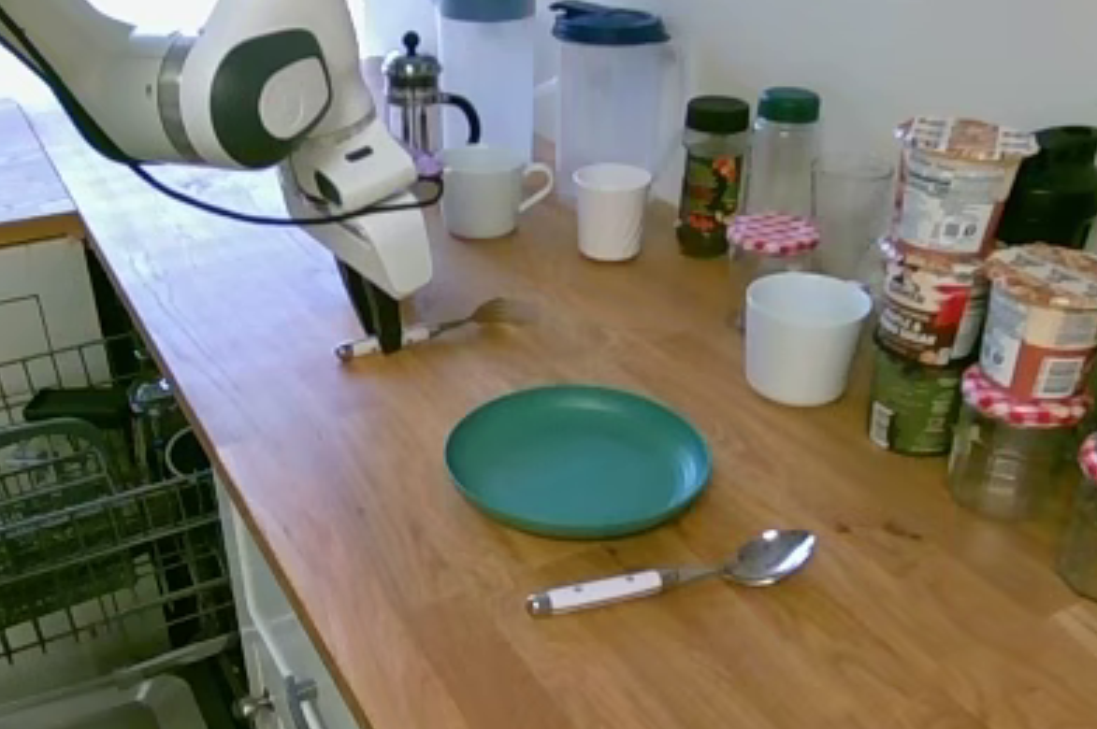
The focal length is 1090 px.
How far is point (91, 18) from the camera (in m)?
0.74
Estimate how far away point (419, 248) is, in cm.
83.6
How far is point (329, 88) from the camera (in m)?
0.77
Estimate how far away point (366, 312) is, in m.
0.97
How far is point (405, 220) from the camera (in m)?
0.82
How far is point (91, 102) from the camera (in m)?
0.75
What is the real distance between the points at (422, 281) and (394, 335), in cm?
11.4
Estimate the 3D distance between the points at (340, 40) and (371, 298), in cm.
21.4
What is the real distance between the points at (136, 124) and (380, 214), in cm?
17.9
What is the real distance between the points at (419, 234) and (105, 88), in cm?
23.9
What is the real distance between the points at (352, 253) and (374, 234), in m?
0.07
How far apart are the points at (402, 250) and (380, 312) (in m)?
0.11
